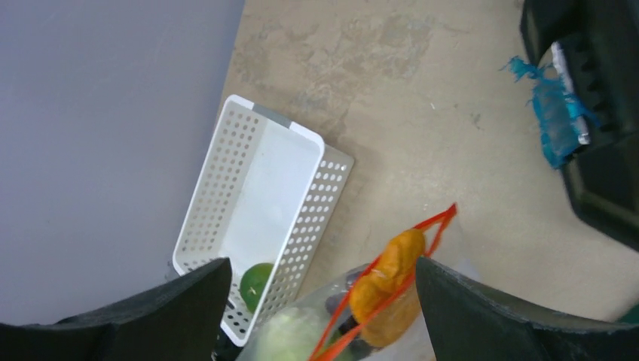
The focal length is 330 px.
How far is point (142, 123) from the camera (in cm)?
57.2
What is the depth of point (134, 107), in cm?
55.5
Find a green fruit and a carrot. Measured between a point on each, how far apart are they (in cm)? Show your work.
Green fruit: pixel (256, 282), depth ≈ 45.4 cm
Carrot: pixel (388, 274), depth ≈ 20.2 cm
Gap in the image plane ≈ 15.7 cm
Depth gap = 45.4 - 20.2 = 25.2 cm
Total distance = sqrt(gap in the image plane^2 + depth gap^2) = sqrt(15.7^2 + 25.2^2) = 29.7 cm
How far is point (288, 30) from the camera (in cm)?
54.4
